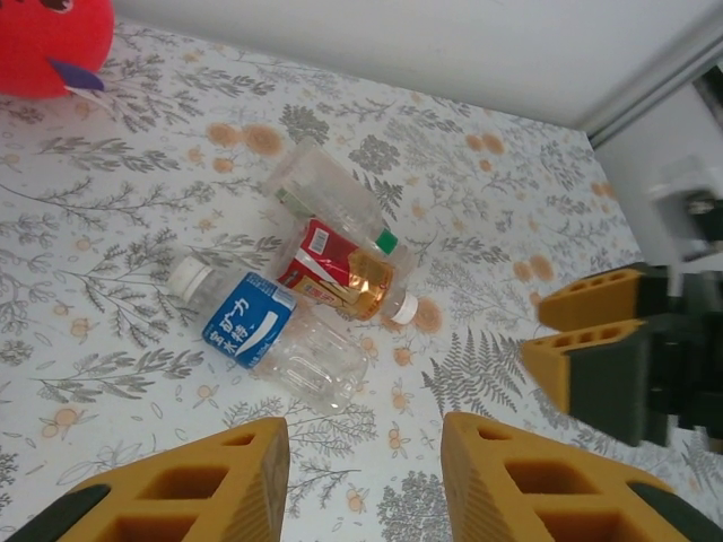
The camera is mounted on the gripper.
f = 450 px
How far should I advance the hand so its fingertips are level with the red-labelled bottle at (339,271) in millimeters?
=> Approx. 267 mm
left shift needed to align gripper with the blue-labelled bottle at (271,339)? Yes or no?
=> Yes
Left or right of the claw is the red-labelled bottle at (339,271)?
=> Left
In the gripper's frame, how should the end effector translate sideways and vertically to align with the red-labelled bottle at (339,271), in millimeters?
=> Left 19 mm, down 88 mm
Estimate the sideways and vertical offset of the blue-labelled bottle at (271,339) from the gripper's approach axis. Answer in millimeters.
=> Left 65 mm, down 110 mm
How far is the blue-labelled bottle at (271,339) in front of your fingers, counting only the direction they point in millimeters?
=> Approx. 198 mm
